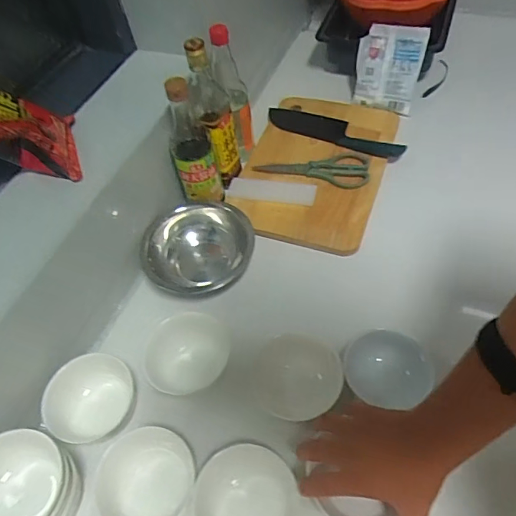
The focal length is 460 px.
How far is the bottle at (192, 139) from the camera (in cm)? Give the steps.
Edges: (170, 77), (206, 202)
Real span across the line of sight ≈ 19.9 cm
Span in the image = √((206 - 170)² + (202 - 77)²) = 130 px
Distance from the camera = focal length × real span / span in the image = 460 × 19.9 / 130 = 70.4 cm
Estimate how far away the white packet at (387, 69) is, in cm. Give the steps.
Edges: (398, 25), (376, 107)
Real span across the line of sight ≈ 16.5 cm
Span in the image = √((398 - 376)² + (107 - 25)²) = 85 px
Distance from the camera = focal length × real span / span in the image = 460 × 16.5 / 85 = 89.3 cm
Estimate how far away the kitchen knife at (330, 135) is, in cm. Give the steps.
Edges: (268, 112), (404, 152)
Real span across the line of sight ≈ 26.9 cm
Span in the image = √((404 - 268)² + (152 - 112)²) = 142 px
Distance from the camera = focal length × real span / span in the image = 460 × 26.9 / 142 = 87.1 cm
